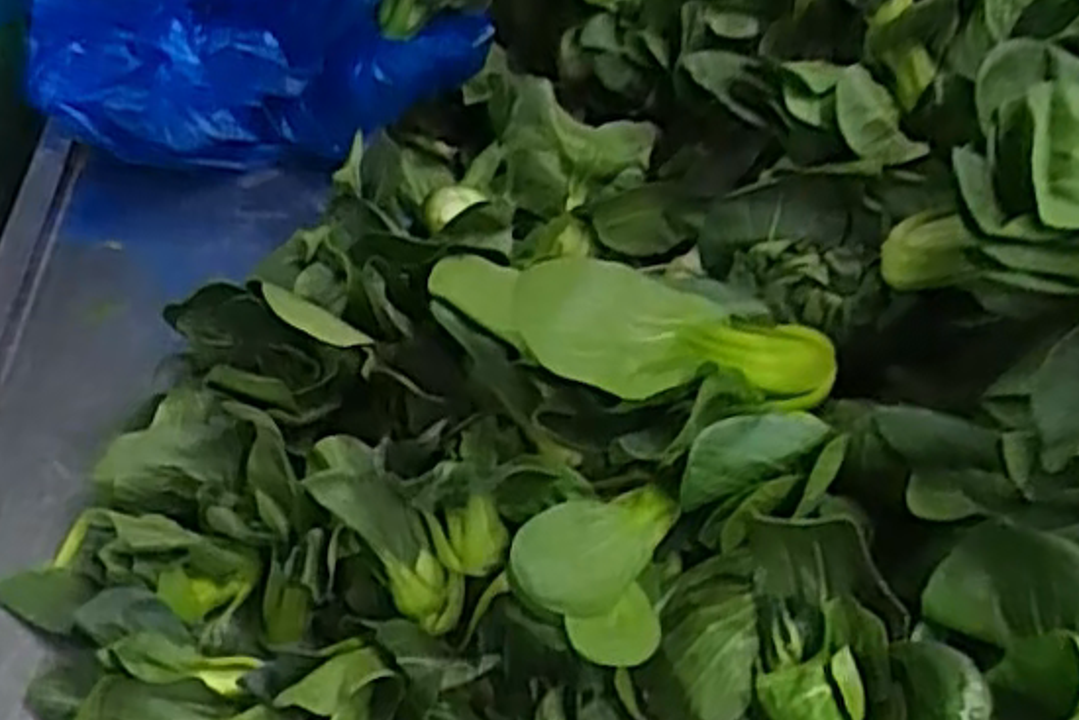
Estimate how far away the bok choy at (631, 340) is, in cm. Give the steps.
Endpoints: (432, 267), (824, 399)
Real size: about 15.6 cm
Apparent size = sqrt((824 - 432)^2 + (399 - 267)^2) = 414 px
Focal length: about 1140 px
Depth = focal length * real size / apparent size = 1140 * 15.6 / 414 = 43.0 cm
